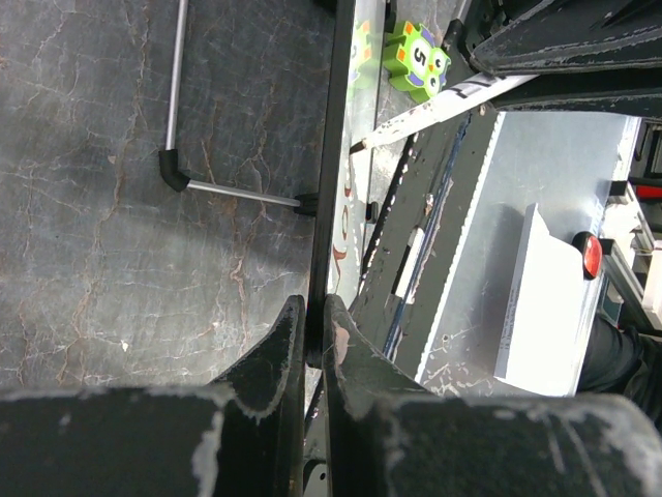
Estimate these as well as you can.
need to line the fingers up with the white marker at pixel column 457, row 98, which way, left or right? Reply in plain English.

To center on the white marker at pixel column 457, row 98, the arm must translate right.

Suppose you drive the end effector forward by 30 millimeters. Would you still come up short of the white marker at pixel column 457, row 98?

Yes.

